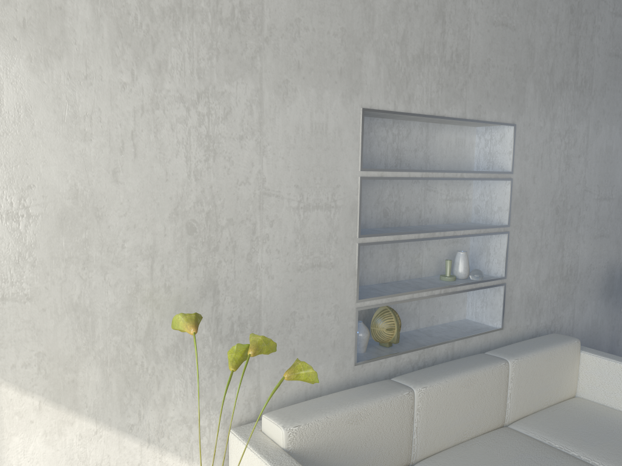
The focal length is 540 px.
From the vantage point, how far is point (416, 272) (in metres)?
2.55

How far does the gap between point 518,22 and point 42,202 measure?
2131 millimetres

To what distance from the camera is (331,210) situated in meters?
1.95

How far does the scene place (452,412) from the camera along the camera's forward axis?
209 centimetres

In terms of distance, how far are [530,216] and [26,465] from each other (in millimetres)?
2320

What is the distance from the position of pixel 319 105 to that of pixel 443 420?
1274 millimetres

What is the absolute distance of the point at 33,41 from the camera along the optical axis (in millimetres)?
1359

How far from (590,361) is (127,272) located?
2.20m

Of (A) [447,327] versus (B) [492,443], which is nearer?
(B) [492,443]

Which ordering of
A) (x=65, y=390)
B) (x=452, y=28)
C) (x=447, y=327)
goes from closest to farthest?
(x=65, y=390) → (x=452, y=28) → (x=447, y=327)

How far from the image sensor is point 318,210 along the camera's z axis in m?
1.92

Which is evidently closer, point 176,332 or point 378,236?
point 176,332

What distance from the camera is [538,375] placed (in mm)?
2410

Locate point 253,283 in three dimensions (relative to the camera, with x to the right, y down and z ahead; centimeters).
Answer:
(-19, 17, 180)

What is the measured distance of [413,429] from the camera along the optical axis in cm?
199

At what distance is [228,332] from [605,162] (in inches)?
94.4

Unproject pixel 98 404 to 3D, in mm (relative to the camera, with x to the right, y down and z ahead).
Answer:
(-611, 494, 1549)

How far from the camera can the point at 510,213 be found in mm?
2558

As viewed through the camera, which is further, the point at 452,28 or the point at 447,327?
the point at 447,327

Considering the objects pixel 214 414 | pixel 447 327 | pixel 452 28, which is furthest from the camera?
pixel 447 327

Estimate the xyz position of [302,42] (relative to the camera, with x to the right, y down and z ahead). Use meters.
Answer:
(-0.03, -0.64, 1.81)

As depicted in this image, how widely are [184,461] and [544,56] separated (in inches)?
92.8

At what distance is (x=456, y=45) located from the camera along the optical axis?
7.32ft
